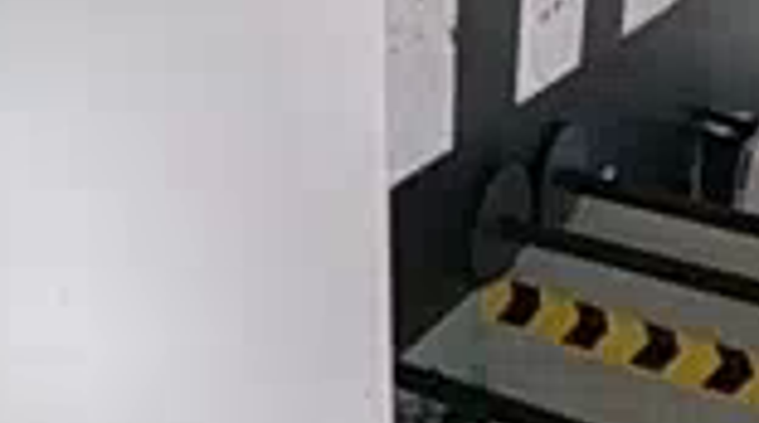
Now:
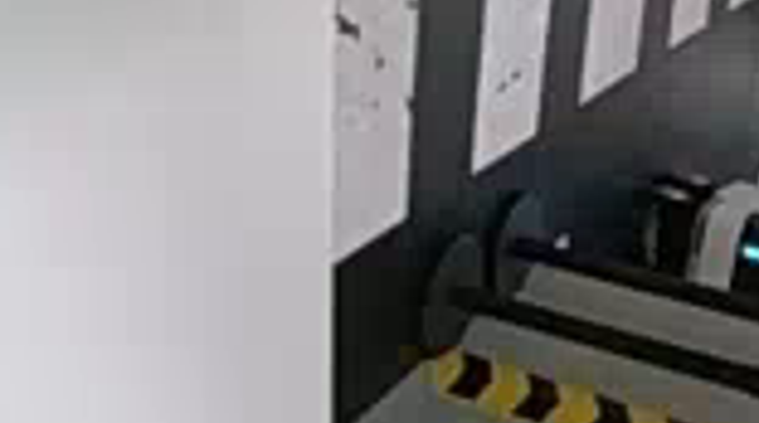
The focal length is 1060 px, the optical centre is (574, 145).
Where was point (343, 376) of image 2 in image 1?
[401, 298]
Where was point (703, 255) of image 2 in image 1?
[748, 190]
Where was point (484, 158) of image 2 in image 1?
[528, 87]
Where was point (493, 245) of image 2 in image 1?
[539, 176]
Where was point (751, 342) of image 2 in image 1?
out of view
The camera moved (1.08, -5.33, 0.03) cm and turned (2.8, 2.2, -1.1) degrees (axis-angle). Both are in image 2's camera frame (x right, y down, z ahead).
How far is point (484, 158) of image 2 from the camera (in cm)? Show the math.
Same point in image 1: (528, 87)
Lens distortion: small
Corrected for the turn = (528, 87) rotated by (-2.8, -2.2, 1.1) degrees = (488, 138)
Parallax in y = 138 - 158 = -20 px
Pixels from centre = 138 - 145 = -7 px
Depth = (focal length × move down - pixels from centre × move ahead) / parallax = (1060 × (-5.33) - (-7) × 0.03) / (-20) = (-5649.8 - (-0.21)) / (-20) = -5649.59 / (-20) = 282.5 cm
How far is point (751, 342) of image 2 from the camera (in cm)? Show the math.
Same point in image 1: out of view, so can't triangulate
Depth ≈ 309.4 cm
